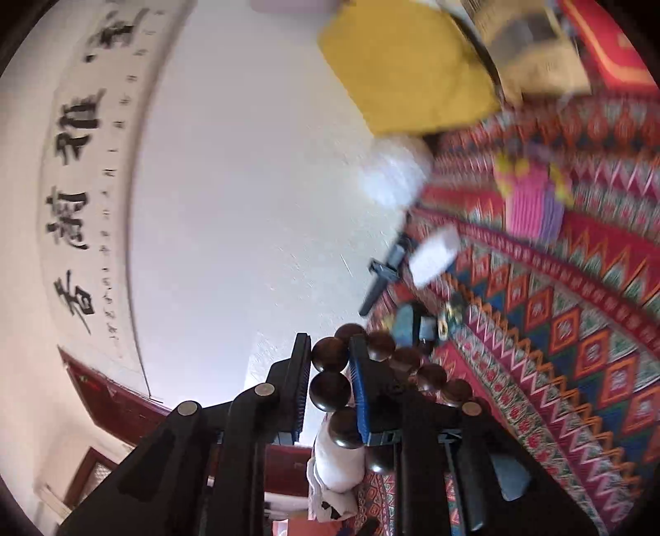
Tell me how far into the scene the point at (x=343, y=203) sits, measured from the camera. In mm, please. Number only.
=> 640
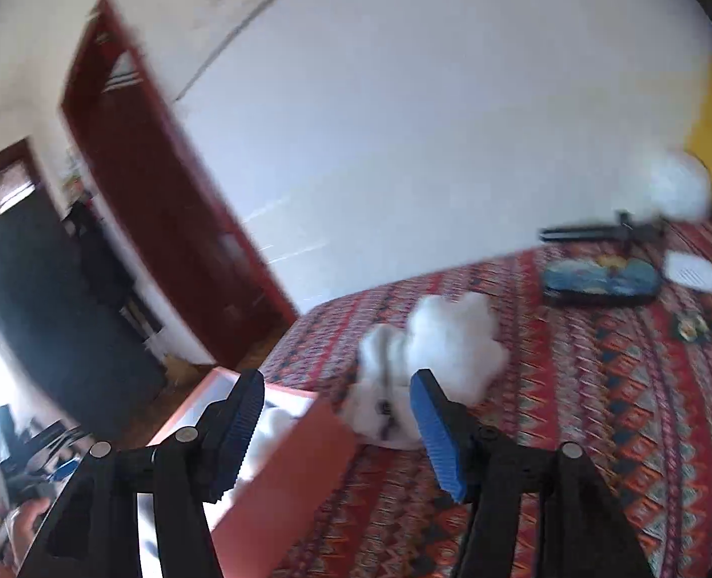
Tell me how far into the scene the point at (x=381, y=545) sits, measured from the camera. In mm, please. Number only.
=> 240
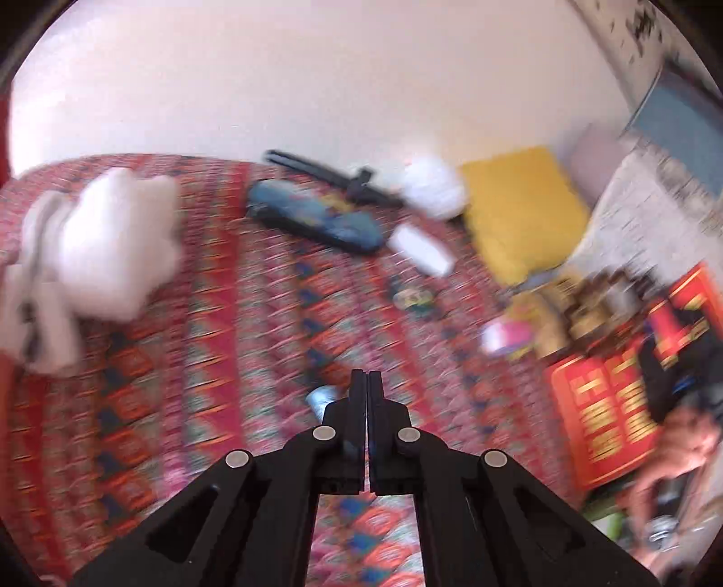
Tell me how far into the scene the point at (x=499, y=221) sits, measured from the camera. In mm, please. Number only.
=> 547
